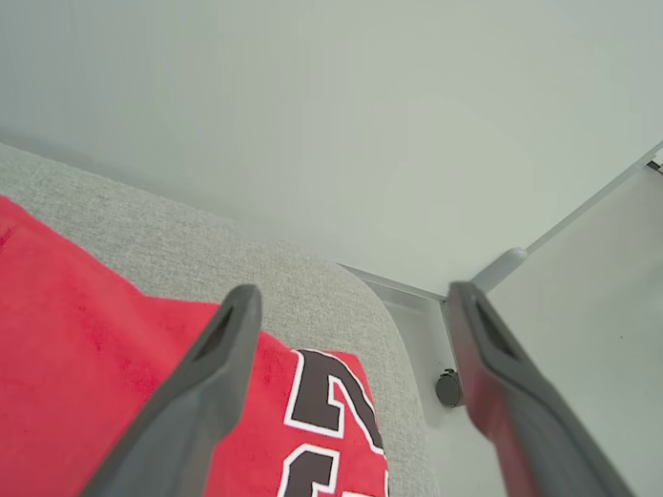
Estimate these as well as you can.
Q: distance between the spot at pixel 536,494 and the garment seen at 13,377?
148 millimetres
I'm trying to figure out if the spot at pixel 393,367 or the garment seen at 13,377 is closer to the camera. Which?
the garment seen at 13,377
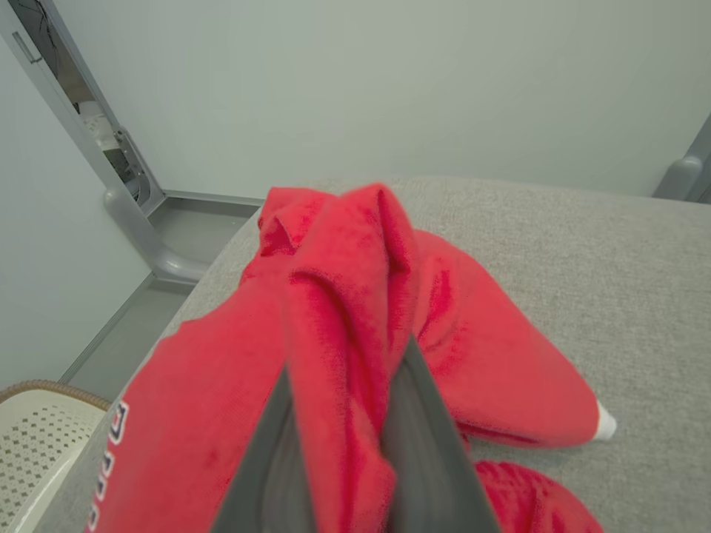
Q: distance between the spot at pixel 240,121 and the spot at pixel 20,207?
349 millimetres
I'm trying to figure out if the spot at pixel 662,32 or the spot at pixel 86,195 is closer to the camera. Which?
the spot at pixel 662,32
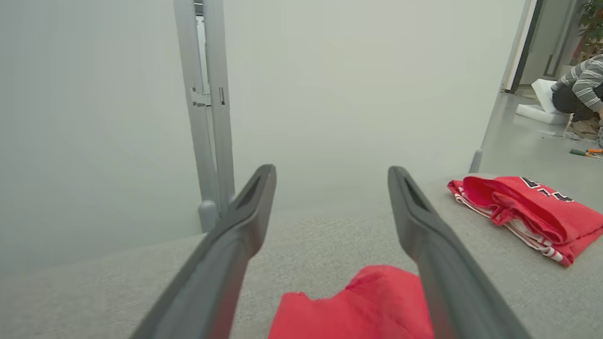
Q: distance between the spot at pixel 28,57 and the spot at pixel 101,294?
414 millimetres
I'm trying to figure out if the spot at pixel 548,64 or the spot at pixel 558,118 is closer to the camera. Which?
the spot at pixel 558,118
